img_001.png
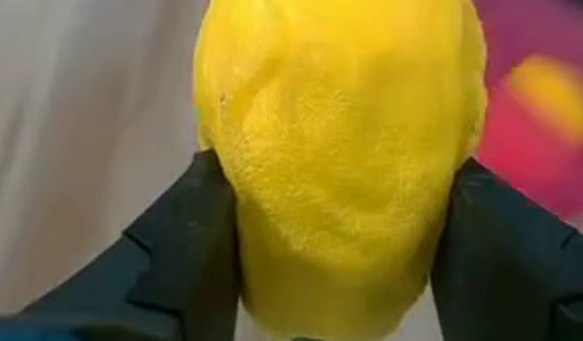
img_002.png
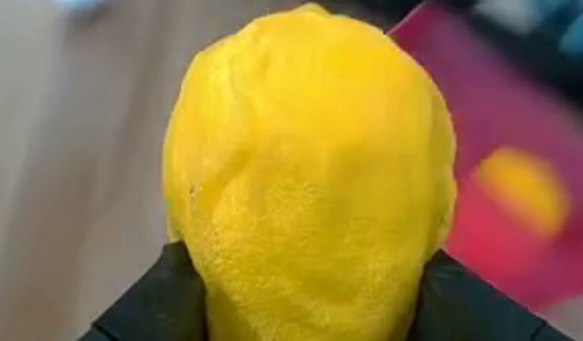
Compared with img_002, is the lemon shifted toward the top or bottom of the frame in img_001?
top

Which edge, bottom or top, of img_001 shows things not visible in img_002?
bottom

